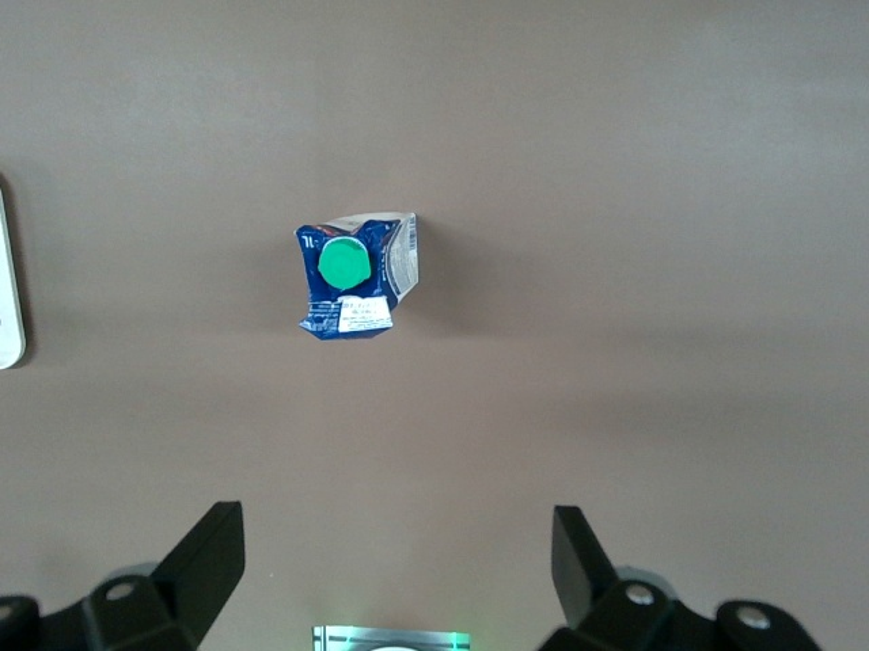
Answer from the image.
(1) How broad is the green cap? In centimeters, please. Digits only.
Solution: 3.4
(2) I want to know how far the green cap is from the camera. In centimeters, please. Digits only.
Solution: 33.8
